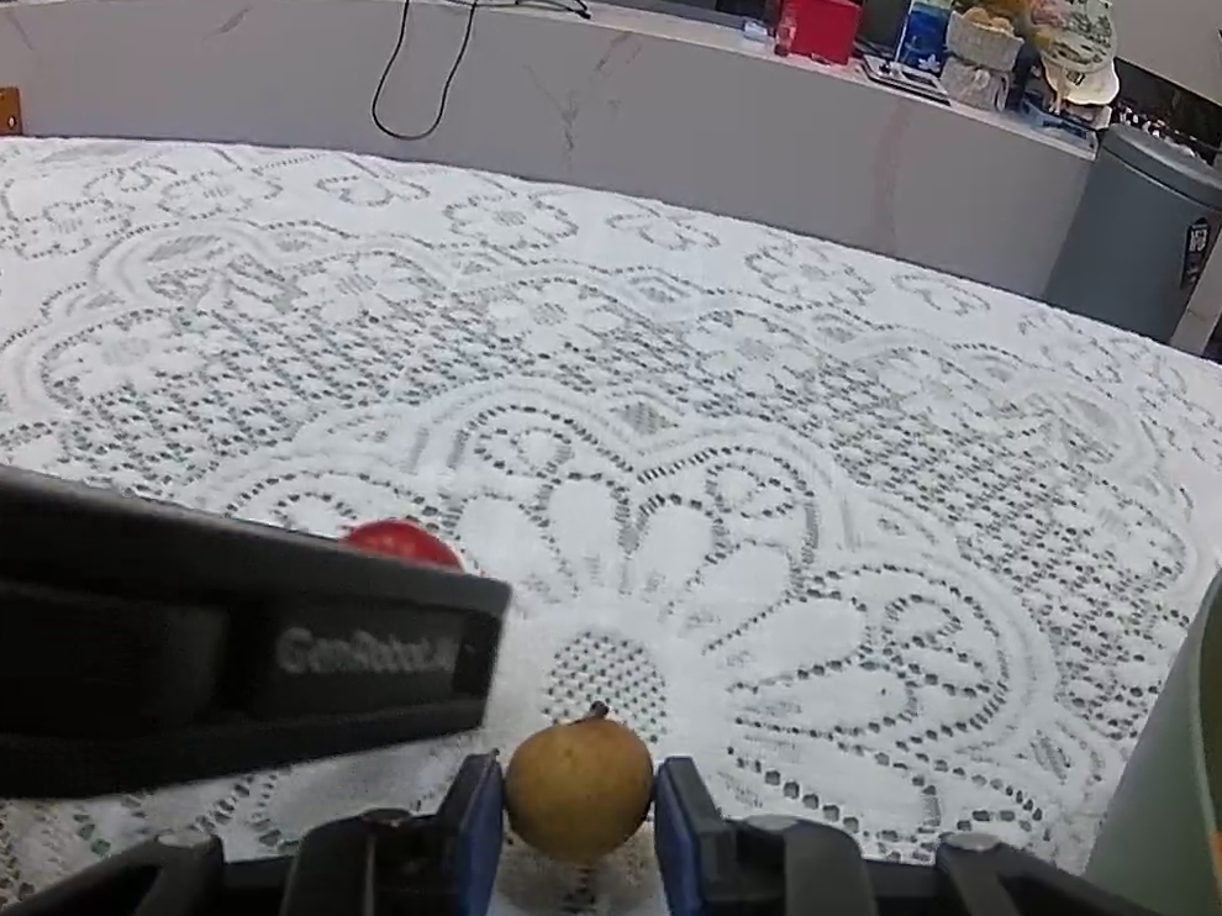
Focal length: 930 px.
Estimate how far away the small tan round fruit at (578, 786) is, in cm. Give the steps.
True span ≈ 2.1 cm
Edge pixels: (543, 731), (617, 847)
Apparent span = √((617 - 543)² + (847 - 731)²) = 138 px
Distance = focal length · true span / apparent span = 930 · 2.1 / 138 = 14.2 cm
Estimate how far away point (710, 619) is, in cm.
23.3
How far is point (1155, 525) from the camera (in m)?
0.301
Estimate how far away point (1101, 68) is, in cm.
139.3
